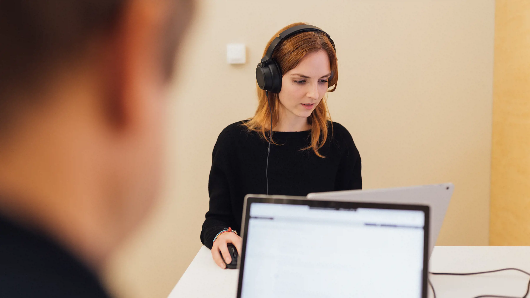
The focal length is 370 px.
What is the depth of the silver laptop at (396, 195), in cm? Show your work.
Endpoints: (307, 195), (431, 253)
Actual size ≈ 25.3 cm
Size in pixels = √((431 - 307)² + (253 - 195)²) = 137 px
Depth = focal length × actual size / size in pixels = 370 × 25.3 / 137 = 68.3 cm
